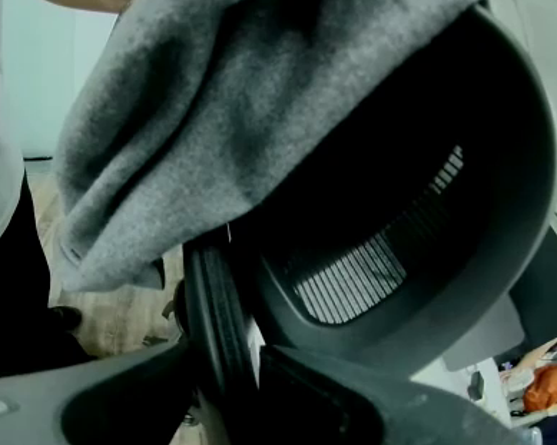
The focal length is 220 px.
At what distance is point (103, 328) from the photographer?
786mm

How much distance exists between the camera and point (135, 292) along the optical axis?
0.982 meters

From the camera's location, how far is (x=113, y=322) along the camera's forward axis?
830mm

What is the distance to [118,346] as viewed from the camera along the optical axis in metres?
0.772

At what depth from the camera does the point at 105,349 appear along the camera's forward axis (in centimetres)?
73.1

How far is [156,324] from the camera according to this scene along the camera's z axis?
936 millimetres

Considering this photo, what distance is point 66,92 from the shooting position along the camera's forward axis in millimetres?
919

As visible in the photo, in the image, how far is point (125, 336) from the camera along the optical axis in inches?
32.24

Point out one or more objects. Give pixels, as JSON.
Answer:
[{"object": "garment", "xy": [226, 67]}]
